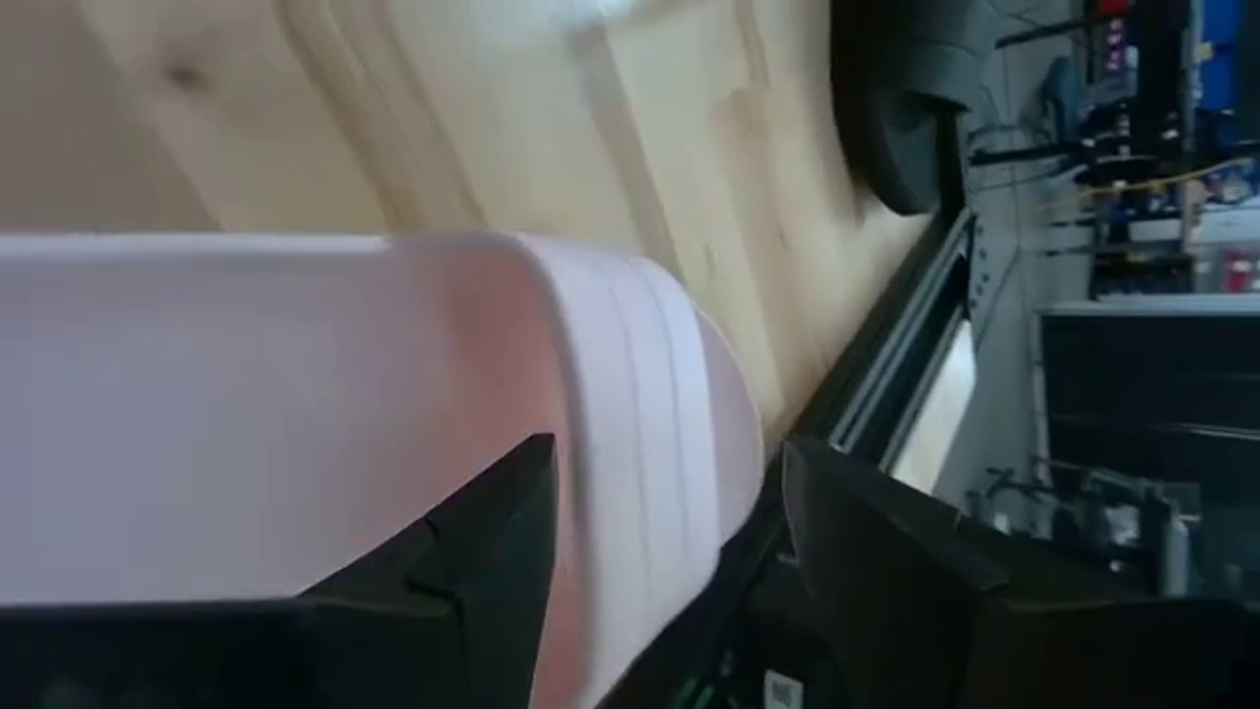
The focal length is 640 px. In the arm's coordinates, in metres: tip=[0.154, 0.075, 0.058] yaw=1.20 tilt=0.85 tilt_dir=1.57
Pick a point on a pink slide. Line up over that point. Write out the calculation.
Pink slide: at (357, 434)
Spot straight below the gripper: (449, 408)
Offset right in the image ≈ -0.026 m
Offset up in the image ≈ -0.002 m
Image right, in the arm's axes = (cos(yaw), sin(yaw)) = (cos(1.20), sin(1.20)) = (0.362, 0.932)
Image up, in the arm's axes = (-sin(yaw), cos(yaw)) = (-0.932, 0.362)
Move = offset right × image right + offset up × image up = -0.026 × (0.362, 0.932) + (-0.002) × (-0.932, 0.362) = (-0.008, -0.025) m
Goal = tip + move = (0.154, 0.075) + (-0.008, -0.025) = (0.146, 0.050) m
Distance to move = √((-0.008)² + (-0.025)²) = 0.026 m
Already lined up (within 0.02 m)? 0.026 ≥ 0.02, so no
